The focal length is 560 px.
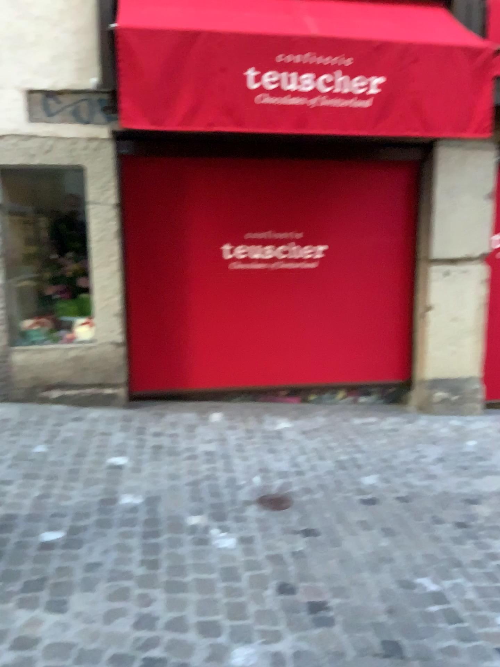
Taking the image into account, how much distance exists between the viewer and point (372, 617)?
2.09m

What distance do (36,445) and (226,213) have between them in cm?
217

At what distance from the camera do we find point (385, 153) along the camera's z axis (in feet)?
14.6

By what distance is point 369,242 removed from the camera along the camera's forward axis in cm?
460

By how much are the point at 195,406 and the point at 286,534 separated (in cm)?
189

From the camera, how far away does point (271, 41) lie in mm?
3377

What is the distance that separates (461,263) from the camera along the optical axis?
4.50m

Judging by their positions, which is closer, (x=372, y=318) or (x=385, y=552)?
(x=385, y=552)

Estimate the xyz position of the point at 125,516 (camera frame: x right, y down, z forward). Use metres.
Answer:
(-0.59, 0.90, 2.66)

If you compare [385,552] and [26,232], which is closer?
[385,552]

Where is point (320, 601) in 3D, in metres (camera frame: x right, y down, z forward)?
(0.28, 1.06, 2.16)

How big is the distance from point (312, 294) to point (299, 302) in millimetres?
126

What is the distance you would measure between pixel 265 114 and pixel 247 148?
30.6 inches

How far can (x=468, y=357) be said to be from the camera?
4633 millimetres

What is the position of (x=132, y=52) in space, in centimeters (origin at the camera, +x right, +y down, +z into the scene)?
(-66, -155, 316)

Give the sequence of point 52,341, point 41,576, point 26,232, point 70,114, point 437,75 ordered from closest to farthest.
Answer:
1. point 41,576
2. point 437,75
3. point 70,114
4. point 52,341
5. point 26,232

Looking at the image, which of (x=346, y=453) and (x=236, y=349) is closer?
(x=346, y=453)

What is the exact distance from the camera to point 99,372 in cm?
417

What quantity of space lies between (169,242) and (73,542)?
247 centimetres

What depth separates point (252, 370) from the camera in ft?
15.0

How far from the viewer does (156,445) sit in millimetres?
3561

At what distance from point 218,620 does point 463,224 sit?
356cm

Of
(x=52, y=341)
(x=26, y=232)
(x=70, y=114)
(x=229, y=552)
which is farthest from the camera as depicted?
(x=26, y=232)
